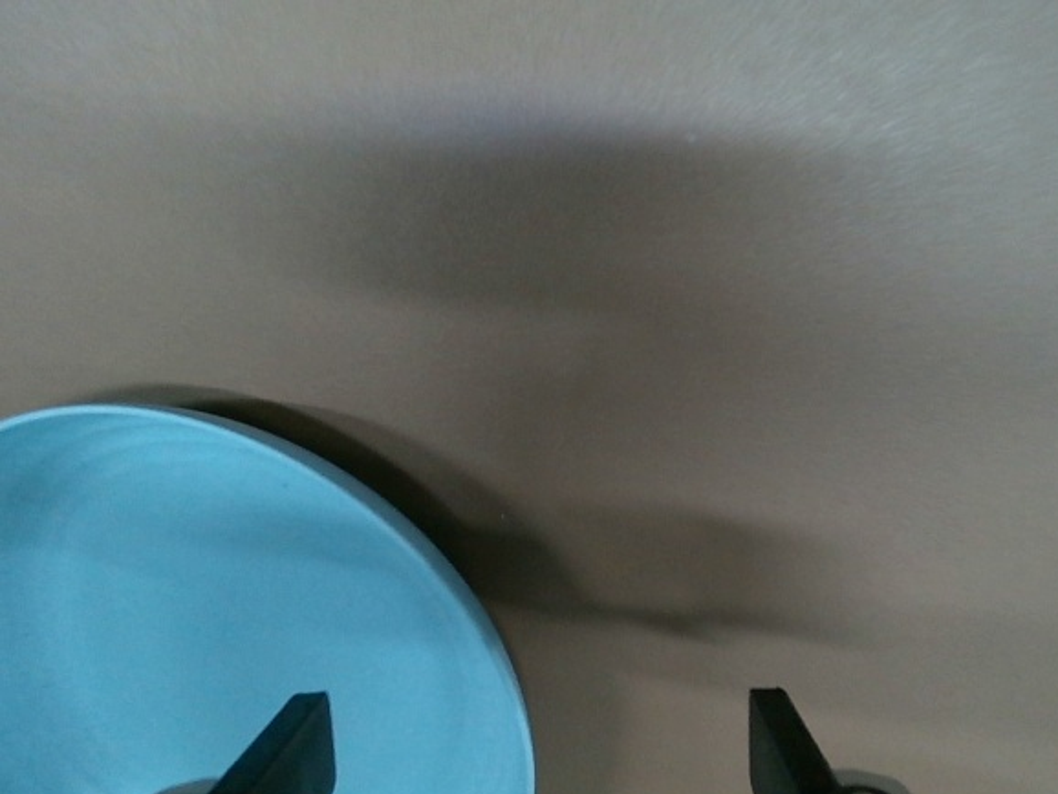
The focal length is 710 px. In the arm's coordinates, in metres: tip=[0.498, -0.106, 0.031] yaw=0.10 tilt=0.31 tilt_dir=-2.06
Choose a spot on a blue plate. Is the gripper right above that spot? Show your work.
Blue plate: at (220, 604)
Where the gripper would land: (572, 611)
Error right in the picture ≈ -0.109 m
Error up in the picture ≈ -0.009 m
Picture right, in the arm's axes = (cos(yaw), sin(yaw)) = (cos(0.10), sin(0.10)) = (0.995, 0.100)
Picture up, in the arm's axes = (-sin(yaw), cos(yaw)) = (-0.100, 0.995)
Move = error right * picture right + error up * picture up = -0.109 * (0.995, 0.100) + (-0.009) * (-0.100, 0.995) = (-0.108, -0.020) m
New position = tip + move = (0.498, -0.106) + (-0.108, -0.020) = (0.390, -0.126) m
Length of the move = sqrt((-0.108)^2 + (-0.020)^2) = 0.110 m
Lined up (within 0.02 m)? 0.110 >= 0.02, so no
